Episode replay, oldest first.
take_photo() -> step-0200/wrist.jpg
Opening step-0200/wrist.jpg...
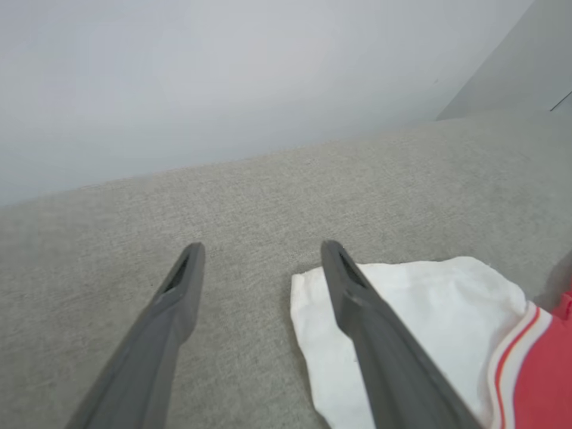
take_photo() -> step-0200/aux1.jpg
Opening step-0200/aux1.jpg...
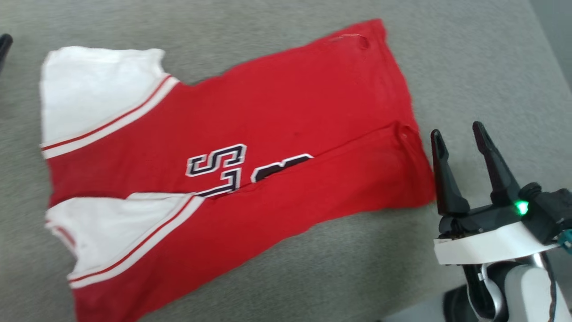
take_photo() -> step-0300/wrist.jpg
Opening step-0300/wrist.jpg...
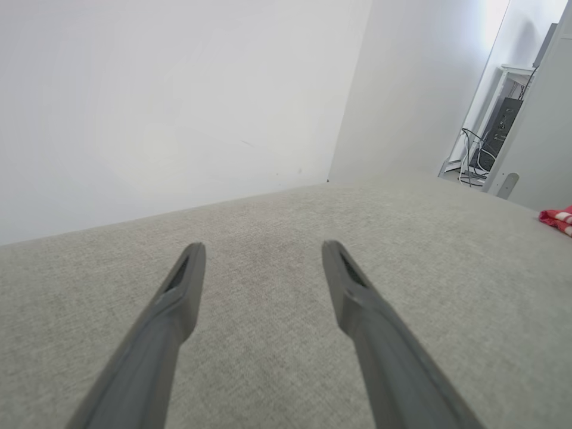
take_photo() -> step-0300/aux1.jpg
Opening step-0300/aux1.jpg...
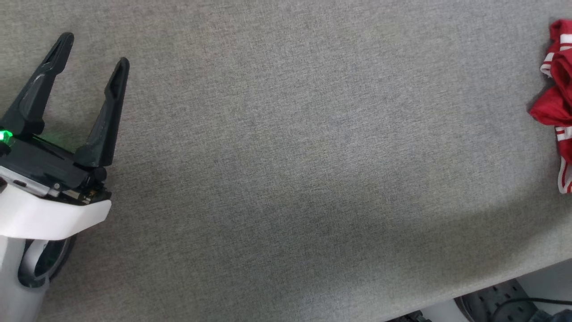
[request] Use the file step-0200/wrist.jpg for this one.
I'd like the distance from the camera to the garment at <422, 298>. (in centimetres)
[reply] 21.6
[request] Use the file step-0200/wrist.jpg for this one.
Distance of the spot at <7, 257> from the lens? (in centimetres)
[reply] 17.4
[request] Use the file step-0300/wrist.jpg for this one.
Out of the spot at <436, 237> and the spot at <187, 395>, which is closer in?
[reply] spot at <187, 395>
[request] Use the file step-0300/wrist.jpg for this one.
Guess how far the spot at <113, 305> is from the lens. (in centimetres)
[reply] 15.4
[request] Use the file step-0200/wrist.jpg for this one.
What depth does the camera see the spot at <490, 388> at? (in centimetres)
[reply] 18.8
